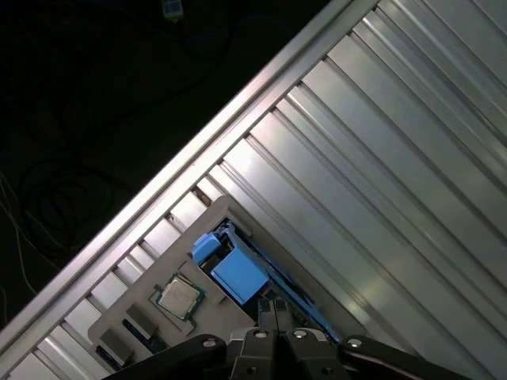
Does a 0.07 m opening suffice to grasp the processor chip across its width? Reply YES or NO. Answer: YES.
